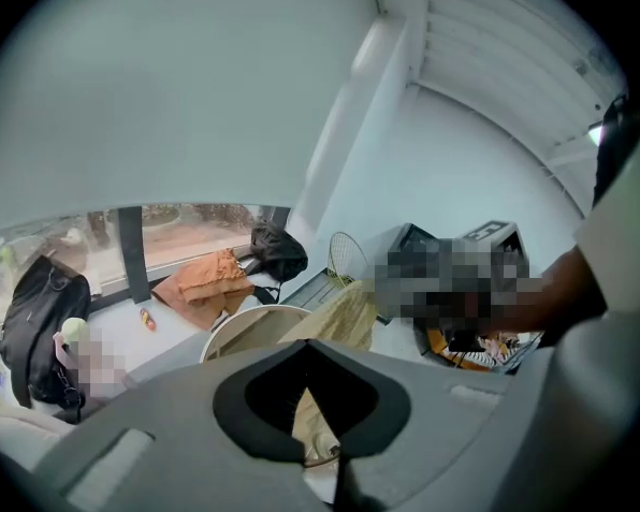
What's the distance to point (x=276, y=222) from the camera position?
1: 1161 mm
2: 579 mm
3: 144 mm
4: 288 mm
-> 1
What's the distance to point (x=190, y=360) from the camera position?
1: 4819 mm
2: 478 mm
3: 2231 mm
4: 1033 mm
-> 2
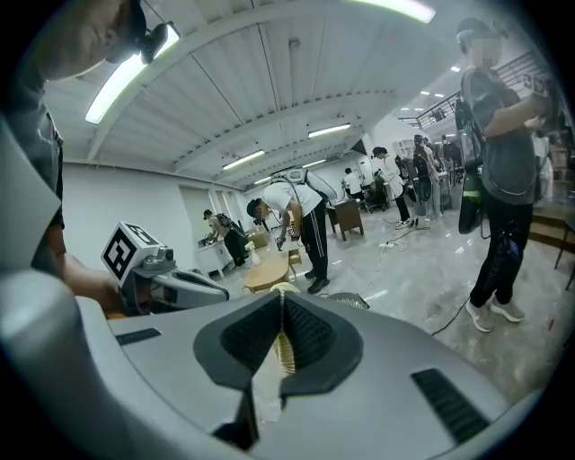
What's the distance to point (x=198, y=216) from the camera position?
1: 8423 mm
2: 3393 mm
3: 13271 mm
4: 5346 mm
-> 2
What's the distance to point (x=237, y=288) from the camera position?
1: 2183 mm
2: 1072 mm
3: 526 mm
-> 1
